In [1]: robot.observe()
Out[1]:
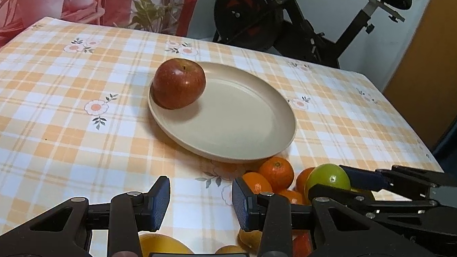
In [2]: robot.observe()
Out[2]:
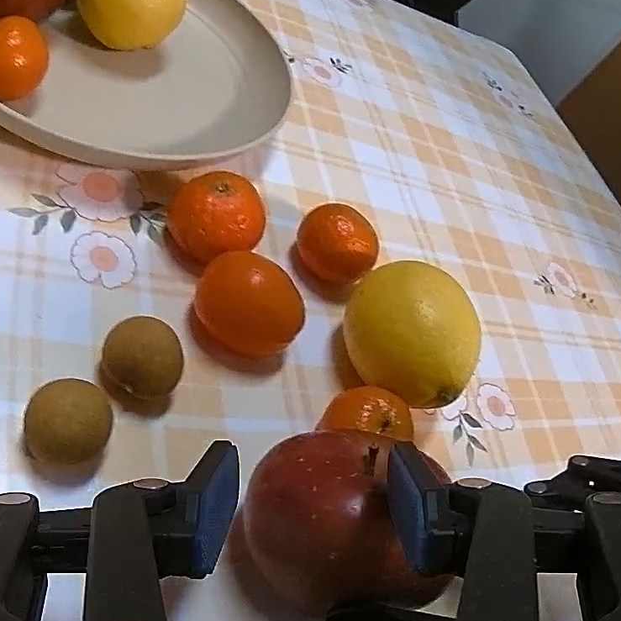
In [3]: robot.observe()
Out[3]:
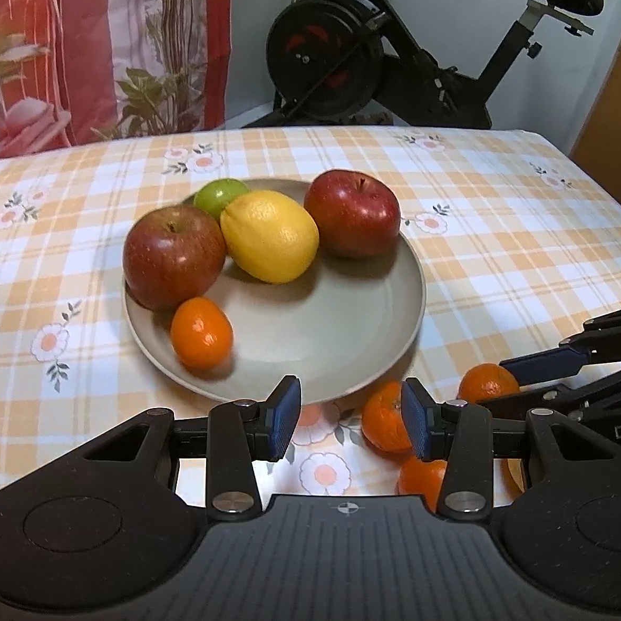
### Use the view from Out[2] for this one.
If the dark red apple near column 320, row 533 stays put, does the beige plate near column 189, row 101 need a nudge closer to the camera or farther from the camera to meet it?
Closer.

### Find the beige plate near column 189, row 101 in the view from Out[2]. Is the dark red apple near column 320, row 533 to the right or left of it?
Right.

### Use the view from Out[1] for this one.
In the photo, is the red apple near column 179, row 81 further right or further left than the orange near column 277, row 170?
Left.

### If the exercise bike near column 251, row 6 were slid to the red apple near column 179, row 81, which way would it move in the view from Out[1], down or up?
Down.

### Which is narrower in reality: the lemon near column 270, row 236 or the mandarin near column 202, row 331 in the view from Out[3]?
The mandarin.

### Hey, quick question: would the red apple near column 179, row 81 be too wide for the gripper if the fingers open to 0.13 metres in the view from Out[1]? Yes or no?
No.

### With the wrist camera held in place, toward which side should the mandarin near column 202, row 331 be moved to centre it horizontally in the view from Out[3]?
Right.

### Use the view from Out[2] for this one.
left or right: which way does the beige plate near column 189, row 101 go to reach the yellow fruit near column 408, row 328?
Right.

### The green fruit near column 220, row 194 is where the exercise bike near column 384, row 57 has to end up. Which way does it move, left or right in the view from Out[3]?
Left.

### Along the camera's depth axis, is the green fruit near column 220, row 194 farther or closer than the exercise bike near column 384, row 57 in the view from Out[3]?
Closer.

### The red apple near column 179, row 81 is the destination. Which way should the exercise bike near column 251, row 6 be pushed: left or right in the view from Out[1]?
Left.

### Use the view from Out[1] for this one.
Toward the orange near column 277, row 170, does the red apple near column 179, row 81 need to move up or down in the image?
Down.

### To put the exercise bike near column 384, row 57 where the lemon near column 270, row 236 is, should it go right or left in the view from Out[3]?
Left.

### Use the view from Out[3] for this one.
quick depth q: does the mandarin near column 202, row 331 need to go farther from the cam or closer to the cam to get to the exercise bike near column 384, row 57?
Farther.

